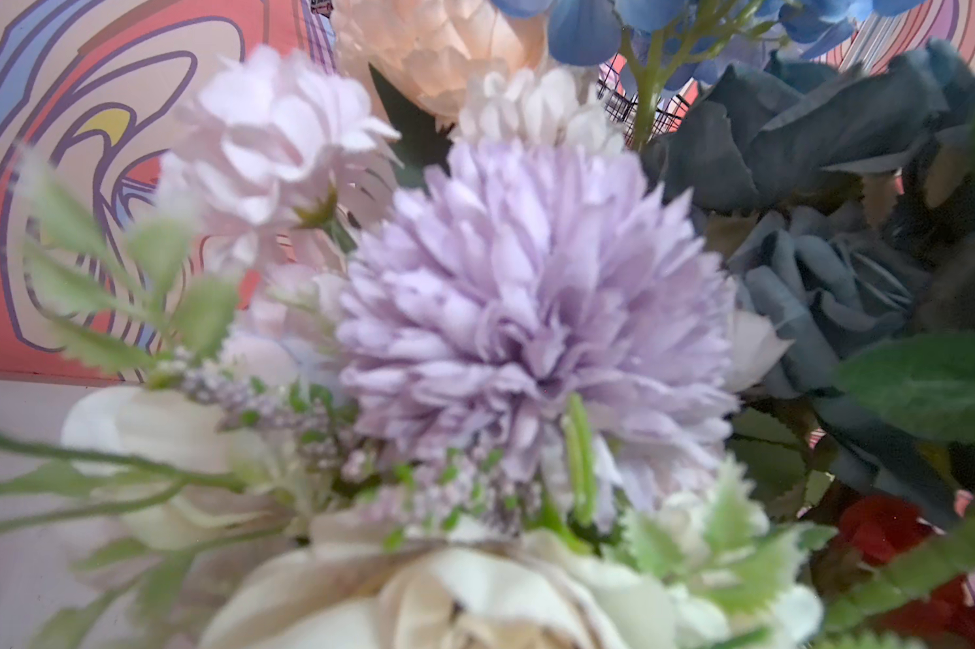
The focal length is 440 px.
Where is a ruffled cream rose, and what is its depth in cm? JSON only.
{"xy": [431, 35], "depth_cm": 12.0}
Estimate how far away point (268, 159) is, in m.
0.09
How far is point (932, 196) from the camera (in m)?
0.13
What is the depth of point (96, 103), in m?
0.38
